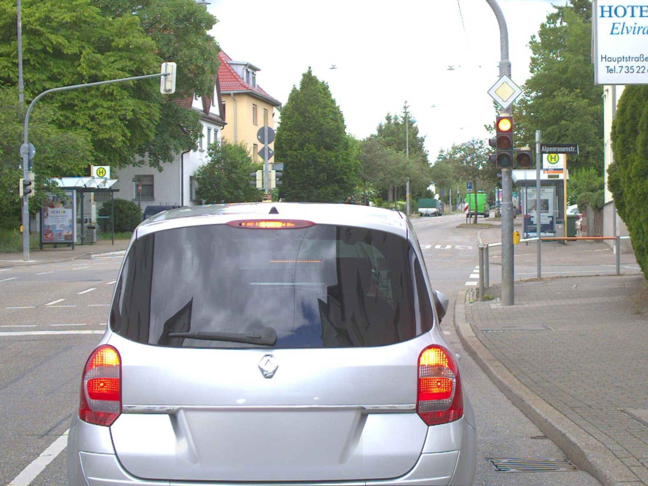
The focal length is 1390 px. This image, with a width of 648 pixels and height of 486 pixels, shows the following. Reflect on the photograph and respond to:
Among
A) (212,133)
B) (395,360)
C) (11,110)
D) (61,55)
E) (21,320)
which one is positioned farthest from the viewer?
(212,133)

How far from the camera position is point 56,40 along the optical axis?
6260cm

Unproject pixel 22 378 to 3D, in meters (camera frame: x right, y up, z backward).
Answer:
(-2.80, -1.25, -12.92)

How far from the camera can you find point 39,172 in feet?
154

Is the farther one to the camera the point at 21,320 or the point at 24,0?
the point at 24,0

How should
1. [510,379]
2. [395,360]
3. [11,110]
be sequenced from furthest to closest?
[11,110] → [510,379] → [395,360]

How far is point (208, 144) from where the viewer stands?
248ft

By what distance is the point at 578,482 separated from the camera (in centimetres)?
799

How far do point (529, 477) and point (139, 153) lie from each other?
5931 cm

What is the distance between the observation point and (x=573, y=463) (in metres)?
8.65

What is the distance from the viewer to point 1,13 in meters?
63.4

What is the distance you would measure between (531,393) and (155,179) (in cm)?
6382

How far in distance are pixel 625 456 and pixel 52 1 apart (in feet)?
196

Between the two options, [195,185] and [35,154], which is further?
[195,185]

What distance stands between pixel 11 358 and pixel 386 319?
10.1 meters

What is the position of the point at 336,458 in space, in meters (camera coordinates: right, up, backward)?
(0.05, -0.81, -5.25)

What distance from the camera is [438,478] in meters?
5.25

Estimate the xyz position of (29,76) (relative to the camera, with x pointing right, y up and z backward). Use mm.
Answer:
(-13037, 7331, -61505)

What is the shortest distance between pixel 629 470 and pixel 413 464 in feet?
10.0

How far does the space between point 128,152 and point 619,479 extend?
58.2m

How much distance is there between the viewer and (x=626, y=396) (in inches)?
430

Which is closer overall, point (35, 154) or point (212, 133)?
point (35, 154)

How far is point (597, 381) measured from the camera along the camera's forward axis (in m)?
11.9
